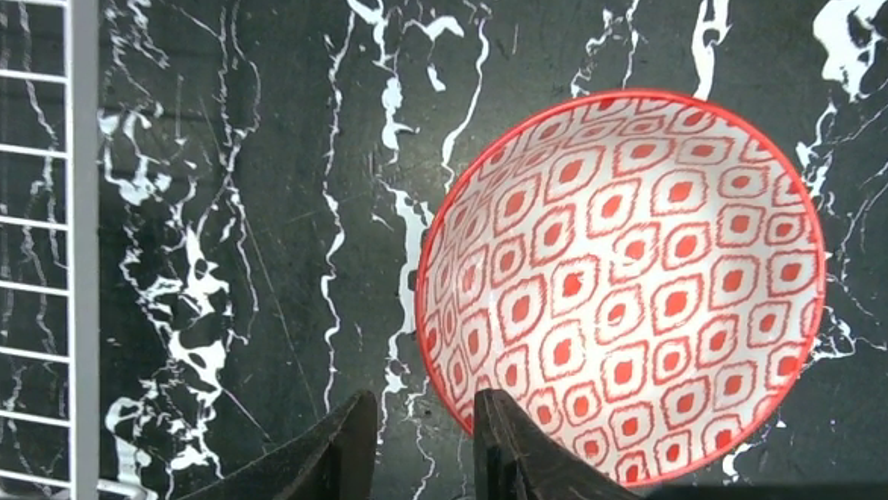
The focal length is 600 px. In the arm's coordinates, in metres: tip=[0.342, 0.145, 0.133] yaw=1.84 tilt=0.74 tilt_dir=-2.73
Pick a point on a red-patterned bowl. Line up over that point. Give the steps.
Red-patterned bowl: pixel (623, 265)
Spot straight below the gripper: (438, 377)
Gap right in the picture ≈ 0.060 m
Gap up in the picture ≈ 0.031 m
Picture right, in the arm's axes = (cos(yaw), sin(yaw)) = (cos(1.84), sin(1.84)) = (-0.266, 0.964)
Picture up, in the arm's axes = (-sin(yaw), cos(yaw)) = (-0.964, -0.266)
Move = gap right · picture right + gap up · picture up = 0.060 · (-0.266, 0.964) + 0.031 · (-0.964, -0.266) = (-0.046, 0.050) m
New position = tip + move = (0.342, 0.145) + (-0.046, 0.050) = (0.296, 0.195) m
Distance to move = √((-0.046)² + 0.050²) = 0.068 m
Already lined up (within 0.02 m)? 0.068 ≥ 0.02, so no
